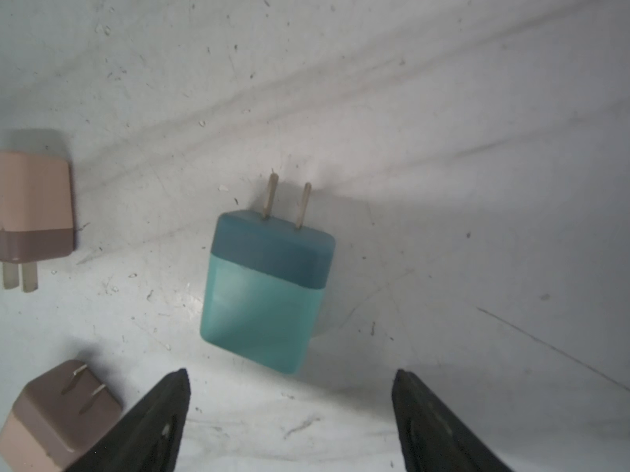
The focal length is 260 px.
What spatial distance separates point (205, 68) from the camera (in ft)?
0.349

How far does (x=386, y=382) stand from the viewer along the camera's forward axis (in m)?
0.112

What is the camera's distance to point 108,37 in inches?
4.36

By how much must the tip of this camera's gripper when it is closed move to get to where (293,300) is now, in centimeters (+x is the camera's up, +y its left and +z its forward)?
(3.1, -0.1, -0.6)

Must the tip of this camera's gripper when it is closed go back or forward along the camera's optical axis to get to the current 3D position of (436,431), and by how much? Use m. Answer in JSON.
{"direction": "back", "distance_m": 0.022}

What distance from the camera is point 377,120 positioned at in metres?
0.101

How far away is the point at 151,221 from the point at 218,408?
0.089m

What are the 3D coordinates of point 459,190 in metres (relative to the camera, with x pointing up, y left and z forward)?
(0.015, -0.051, 0.101)

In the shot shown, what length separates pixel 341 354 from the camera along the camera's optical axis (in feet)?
0.371

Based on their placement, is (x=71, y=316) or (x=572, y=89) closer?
(x=572, y=89)

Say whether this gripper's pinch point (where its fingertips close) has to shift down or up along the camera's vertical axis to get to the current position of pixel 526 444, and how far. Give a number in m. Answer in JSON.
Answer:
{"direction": "down", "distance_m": 0.022}

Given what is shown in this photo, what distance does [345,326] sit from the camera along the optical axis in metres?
0.111

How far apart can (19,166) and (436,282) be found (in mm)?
174

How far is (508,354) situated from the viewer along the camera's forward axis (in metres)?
0.104

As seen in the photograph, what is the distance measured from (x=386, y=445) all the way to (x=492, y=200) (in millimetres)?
101

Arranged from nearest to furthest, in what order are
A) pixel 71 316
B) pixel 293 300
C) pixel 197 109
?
pixel 293 300, pixel 197 109, pixel 71 316

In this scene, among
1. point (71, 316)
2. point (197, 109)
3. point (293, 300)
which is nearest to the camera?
point (293, 300)

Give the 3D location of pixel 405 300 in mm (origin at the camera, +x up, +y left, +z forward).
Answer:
(-24, -35, 107)

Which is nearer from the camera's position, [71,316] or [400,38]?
[400,38]

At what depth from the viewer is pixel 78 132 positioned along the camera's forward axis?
11.7cm

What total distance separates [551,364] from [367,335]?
0.064 metres

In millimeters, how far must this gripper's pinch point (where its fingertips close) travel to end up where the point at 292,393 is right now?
28

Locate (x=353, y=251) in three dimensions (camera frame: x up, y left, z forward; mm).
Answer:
(-6, -15, 108)

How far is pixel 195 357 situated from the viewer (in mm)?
122

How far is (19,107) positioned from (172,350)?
0.454ft

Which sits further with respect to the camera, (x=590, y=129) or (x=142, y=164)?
(x=142, y=164)

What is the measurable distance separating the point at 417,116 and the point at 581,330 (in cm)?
9.0
